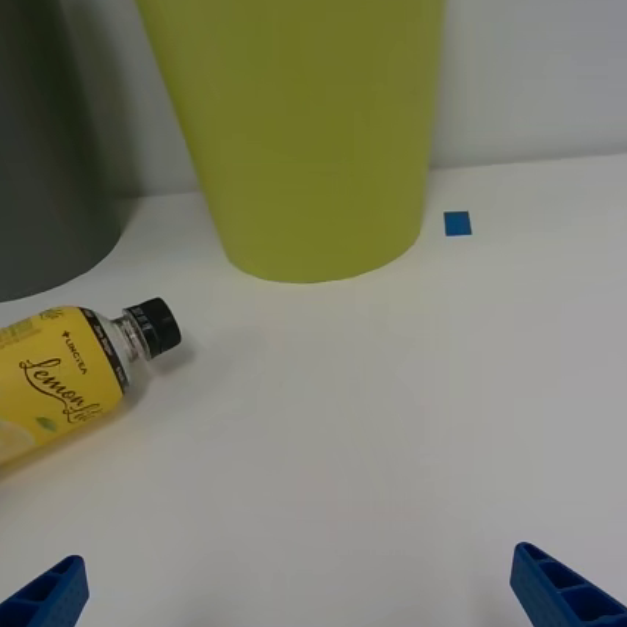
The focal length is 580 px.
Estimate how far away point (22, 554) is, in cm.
26.8
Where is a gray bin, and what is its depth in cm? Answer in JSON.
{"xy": [19, 119], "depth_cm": 38.0}
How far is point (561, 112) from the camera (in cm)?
48.0
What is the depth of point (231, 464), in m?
0.292
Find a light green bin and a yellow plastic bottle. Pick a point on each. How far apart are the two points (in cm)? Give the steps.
Light green bin: pixel (298, 91), depth ≈ 31.3 cm
Yellow plastic bottle: pixel (41, 388), depth ≈ 28.3 cm
Difference in the image plane ≈ 20.6 cm
Depth difference = 31.3 - 28.3 = 3.0 cm
Total distance = √(difference in the image plane² + depth difference²) = √(20.6² + 3.0²) = 20.8 cm
